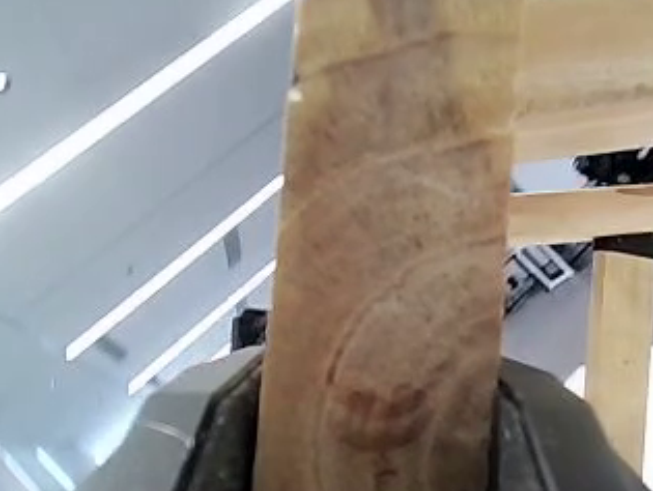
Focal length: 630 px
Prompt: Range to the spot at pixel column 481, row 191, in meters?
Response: Approx. 0.082 m.

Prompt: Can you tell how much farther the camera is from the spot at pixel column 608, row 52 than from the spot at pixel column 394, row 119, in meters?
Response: Approx. 0.036 m.

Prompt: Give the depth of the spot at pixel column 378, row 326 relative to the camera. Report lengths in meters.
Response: Approx. 0.080 m.

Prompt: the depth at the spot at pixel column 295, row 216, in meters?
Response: Approx. 0.083 m.

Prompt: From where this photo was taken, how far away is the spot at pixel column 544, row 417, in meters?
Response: Approx. 0.070 m.

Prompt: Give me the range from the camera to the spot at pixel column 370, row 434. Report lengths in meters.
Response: Approx. 0.077 m.

